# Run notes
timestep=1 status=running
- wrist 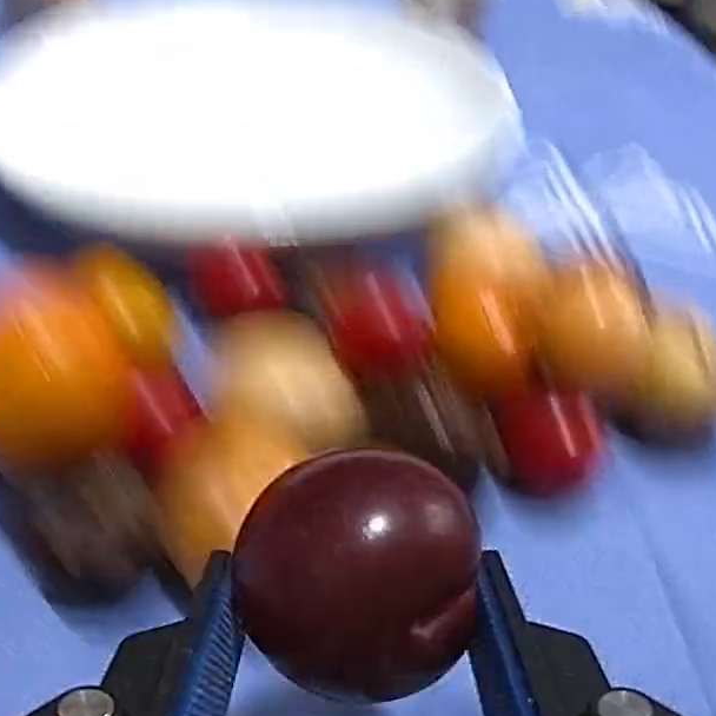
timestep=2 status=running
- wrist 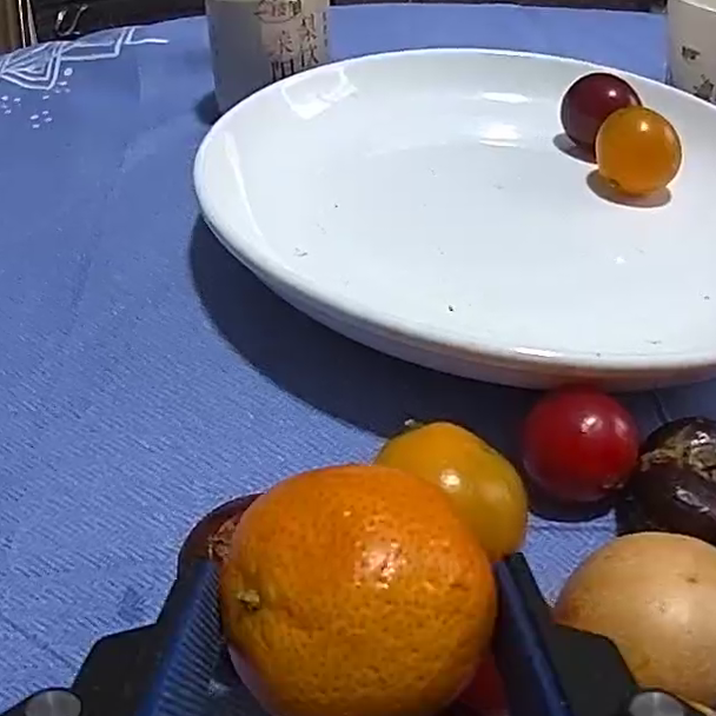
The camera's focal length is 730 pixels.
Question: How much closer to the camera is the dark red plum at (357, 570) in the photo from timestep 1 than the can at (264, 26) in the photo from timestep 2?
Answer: 8.7 inches

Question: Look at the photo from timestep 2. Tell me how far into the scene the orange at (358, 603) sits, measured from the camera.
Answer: Around 3.9 inches

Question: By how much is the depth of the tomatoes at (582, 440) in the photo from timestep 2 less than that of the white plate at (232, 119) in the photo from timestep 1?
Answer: 6.3 inches

